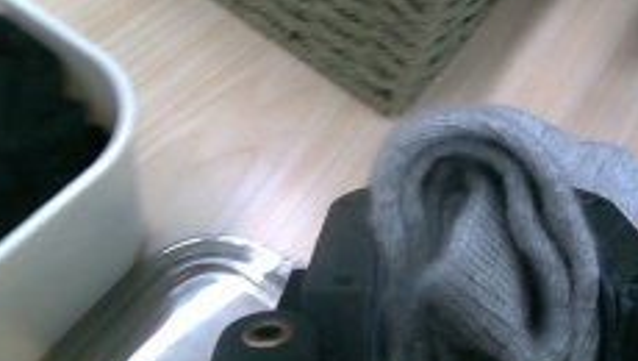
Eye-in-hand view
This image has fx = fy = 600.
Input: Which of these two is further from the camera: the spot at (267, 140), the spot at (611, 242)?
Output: The spot at (267, 140)
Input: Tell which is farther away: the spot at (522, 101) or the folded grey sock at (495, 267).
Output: The spot at (522, 101)
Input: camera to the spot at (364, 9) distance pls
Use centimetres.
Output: About 22.8 centimetres
